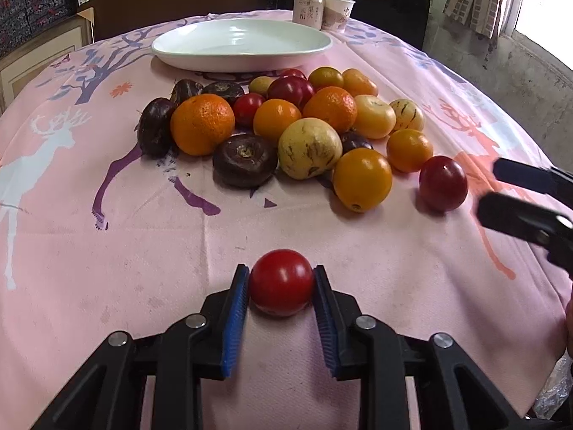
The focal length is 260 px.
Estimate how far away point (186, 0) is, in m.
0.823
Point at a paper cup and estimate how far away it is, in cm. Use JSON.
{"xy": [336, 7], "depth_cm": 41.7}
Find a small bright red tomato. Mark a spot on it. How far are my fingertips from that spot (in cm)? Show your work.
Where the fingertips would meet: pixel (279, 277), depth ≈ 13.1 cm
Small bright red tomato: pixel (282, 277), depth ≈ 10.5 cm
Ahead = object depth − fingertip depth = 10.5 − 13.1 = -2.6 cm
Right of the fingertips ≈ 0.1 cm
Down from the fingertips ≈ -0.7 cm
Straight-line distance = √(ahead² + right² + down²) = √((-2.6)² + 0.1² + (-0.7)²) = 2.7 cm
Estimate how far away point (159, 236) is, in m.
0.138
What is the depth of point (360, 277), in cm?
13.2
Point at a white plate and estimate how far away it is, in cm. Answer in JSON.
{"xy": [240, 45], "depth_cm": 33.9}
